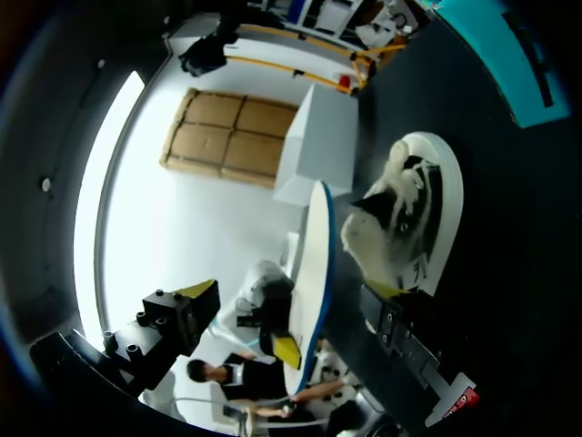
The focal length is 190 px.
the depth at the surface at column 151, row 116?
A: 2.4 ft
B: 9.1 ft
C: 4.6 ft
C
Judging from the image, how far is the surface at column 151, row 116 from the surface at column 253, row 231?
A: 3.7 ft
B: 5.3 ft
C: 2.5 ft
B
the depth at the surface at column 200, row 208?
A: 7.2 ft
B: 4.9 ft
B
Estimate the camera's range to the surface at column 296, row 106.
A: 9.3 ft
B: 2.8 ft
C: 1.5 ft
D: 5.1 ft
D
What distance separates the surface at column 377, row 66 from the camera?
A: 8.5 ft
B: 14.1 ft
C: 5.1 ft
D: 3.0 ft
C
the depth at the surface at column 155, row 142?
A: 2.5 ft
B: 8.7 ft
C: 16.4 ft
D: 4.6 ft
D
